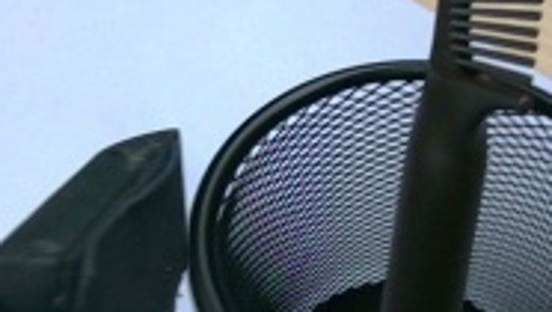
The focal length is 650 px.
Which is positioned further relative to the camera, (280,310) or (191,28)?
(191,28)

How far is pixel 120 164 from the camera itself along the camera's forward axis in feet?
0.275

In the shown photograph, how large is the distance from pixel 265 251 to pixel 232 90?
0.146 m

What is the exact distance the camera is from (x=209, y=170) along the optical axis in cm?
13.2

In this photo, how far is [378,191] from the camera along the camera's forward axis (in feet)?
0.582

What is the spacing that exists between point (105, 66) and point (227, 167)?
0.662ft

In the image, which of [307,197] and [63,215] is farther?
[307,197]

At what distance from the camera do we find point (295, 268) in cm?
18.5

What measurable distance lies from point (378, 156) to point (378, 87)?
0.024m

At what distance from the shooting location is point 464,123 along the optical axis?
0.373 feet

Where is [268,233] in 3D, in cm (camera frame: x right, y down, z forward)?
(-0.1, 1.9, 16.2)

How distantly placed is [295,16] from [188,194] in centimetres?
12.3

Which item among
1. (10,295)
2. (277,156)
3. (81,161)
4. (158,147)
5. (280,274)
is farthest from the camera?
(81,161)

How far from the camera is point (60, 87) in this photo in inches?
12.21

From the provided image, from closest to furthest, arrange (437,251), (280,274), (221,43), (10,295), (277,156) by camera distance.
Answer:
(10,295) < (437,251) < (277,156) < (280,274) < (221,43)

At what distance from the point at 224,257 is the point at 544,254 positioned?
84mm

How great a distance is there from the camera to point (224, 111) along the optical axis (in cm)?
29.1

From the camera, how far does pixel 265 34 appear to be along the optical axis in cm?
32.6

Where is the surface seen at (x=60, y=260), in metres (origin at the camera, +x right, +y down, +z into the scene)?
(-0.020, 0.010, 0.064)

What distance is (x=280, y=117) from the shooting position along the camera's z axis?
144 mm

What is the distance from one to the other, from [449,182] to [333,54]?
0.663 feet

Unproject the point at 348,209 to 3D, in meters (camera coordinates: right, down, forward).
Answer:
(0.021, 0.015, 0.181)
